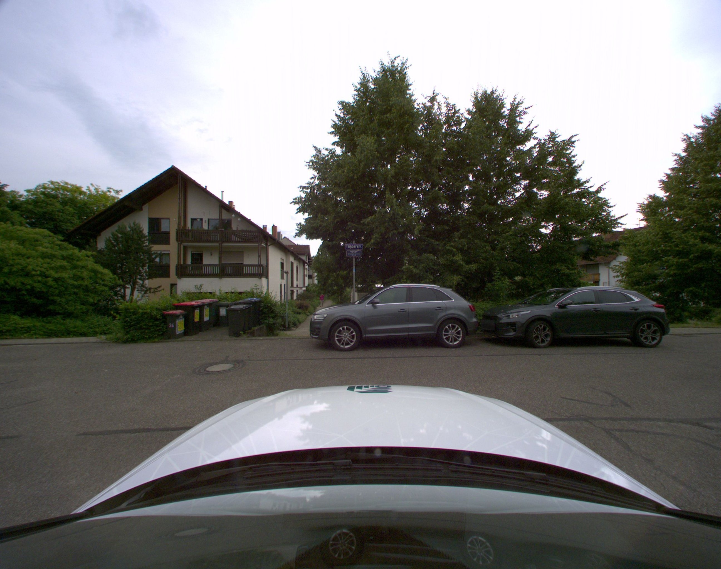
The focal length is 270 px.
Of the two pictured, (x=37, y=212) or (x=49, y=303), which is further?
(x=37, y=212)

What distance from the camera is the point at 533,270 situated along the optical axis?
444 inches

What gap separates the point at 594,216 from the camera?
1101cm

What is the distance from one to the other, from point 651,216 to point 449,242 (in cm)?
1301

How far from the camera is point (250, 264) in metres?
23.3

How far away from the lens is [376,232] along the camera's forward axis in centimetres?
948

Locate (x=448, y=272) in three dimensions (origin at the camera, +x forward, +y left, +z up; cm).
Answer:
(1034, -317, 40)

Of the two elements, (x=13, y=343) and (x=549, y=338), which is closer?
(x=549, y=338)

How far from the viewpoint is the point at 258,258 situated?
23435 millimetres

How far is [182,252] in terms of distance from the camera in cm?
2269

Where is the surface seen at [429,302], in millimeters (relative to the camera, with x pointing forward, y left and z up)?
(6673, -1568, -481)

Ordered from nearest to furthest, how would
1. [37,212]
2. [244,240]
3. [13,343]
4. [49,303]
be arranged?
[13,343] < [49,303] < [244,240] < [37,212]

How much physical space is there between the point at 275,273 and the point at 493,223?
20.7 meters

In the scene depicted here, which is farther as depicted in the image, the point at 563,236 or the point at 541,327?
the point at 563,236

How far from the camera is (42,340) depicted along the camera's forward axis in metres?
8.78

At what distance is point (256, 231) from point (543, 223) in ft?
69.0

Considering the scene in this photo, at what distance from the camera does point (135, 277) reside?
16.9 m

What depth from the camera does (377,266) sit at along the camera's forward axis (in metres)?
12.4

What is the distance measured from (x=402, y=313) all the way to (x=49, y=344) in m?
10.4

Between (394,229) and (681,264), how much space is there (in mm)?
14870

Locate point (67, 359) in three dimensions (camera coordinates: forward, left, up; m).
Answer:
(5.83, 6.45, -1.63)

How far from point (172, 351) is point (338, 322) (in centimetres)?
412

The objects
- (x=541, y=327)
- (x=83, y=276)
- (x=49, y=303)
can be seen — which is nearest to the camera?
(x=541, y=327)
